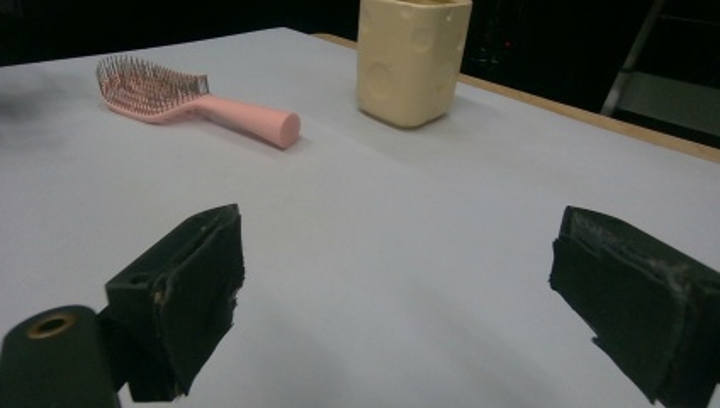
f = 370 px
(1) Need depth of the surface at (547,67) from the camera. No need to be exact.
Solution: That's 1667 mm.
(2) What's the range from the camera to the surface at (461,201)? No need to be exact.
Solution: Its depth is about 269 mm.
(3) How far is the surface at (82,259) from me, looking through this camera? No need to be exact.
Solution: I'd estimate 208 mm.
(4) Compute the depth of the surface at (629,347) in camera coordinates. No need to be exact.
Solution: 67 mm or so.
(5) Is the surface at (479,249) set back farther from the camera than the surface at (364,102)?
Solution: nope
